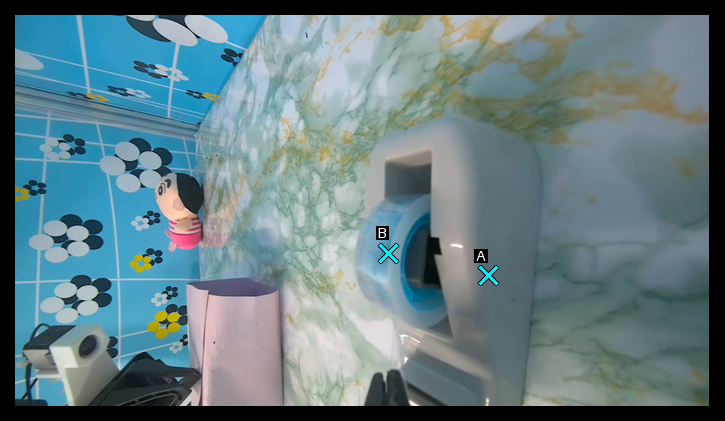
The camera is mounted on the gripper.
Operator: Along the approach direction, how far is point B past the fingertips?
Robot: 1.0 centimeters
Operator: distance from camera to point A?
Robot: 8.4 centimeters
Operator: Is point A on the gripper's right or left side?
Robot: right
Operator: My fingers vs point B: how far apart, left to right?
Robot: right: 0.3 centimeters
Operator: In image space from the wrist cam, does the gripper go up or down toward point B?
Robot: up
